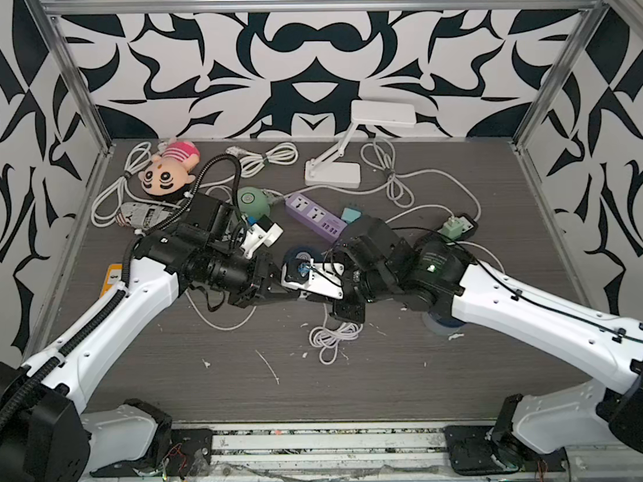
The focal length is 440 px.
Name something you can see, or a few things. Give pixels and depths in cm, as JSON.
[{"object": "cartoon head toy", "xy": [173, 163], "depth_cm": 106.8}]
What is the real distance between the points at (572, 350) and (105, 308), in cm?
49.0
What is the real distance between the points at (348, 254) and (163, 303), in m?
0.246
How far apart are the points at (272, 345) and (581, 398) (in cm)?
52.5
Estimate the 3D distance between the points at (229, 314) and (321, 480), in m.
0.337
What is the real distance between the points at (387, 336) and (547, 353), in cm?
42.8
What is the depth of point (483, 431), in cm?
76.4
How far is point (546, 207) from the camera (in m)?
1.145
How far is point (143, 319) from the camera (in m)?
0.512
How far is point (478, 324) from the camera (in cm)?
52.2
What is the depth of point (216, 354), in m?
0.877
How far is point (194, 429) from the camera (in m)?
0.770
